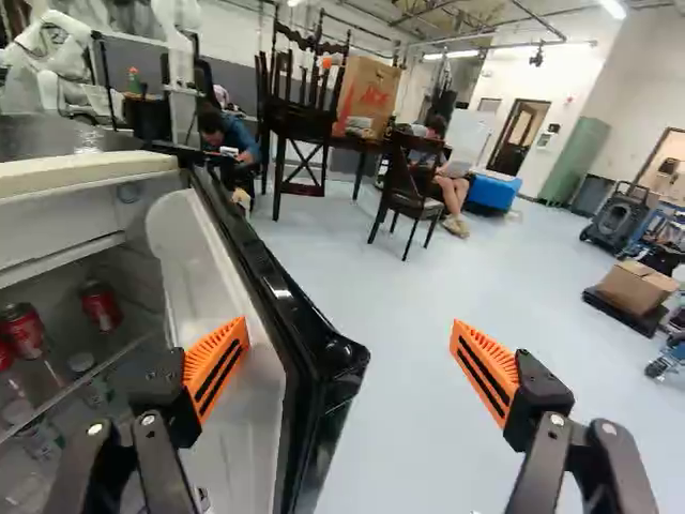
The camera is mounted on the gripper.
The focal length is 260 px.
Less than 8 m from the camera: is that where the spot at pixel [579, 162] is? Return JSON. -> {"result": true}
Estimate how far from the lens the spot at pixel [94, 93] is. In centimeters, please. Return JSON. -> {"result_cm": 179.9}
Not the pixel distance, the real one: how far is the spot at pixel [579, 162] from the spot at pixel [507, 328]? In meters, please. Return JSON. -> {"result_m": 6.255}
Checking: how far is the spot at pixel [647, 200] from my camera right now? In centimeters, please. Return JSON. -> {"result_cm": 343.7}
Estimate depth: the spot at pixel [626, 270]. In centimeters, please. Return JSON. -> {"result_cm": 211.1}
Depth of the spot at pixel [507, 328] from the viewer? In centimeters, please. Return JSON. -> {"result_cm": 160.5}
